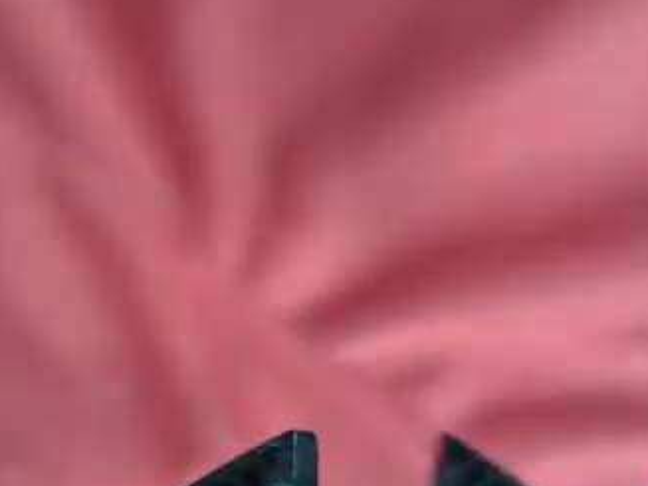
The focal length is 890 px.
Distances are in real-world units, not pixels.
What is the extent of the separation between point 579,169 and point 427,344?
0.04 metres

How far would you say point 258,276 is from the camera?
16.7 cm

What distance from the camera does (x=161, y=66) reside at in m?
0.16

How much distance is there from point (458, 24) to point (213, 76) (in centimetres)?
4.4

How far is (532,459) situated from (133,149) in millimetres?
96

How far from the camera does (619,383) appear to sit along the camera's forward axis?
17.2cm

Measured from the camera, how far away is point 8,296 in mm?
167

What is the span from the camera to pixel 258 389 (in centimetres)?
17.1

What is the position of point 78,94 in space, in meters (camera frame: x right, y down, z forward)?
(-0.042, -0.025, 0.161)

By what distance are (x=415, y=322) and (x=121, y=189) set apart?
2.32 inches

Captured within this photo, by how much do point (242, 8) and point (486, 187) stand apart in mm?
53

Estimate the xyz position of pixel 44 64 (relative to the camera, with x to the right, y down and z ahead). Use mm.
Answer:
(-48, -30, 160)

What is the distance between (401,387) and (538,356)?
0.03 m

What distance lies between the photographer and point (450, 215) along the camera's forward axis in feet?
0.54

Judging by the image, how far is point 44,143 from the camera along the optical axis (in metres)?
0.16

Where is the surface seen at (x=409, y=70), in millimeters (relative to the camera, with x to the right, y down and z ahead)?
(15, -30, 161)

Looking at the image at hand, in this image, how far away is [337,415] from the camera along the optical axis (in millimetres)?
172

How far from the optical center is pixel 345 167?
164mm
